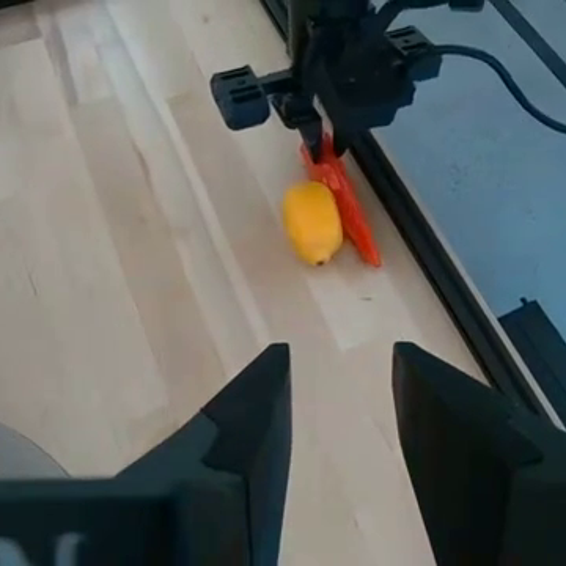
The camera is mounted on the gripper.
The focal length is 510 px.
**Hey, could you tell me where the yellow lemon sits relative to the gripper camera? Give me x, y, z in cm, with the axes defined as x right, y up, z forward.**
(1.5, 5.3, 42.5)

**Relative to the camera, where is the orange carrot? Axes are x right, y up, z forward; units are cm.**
(3.2, 9.7, 45.9)

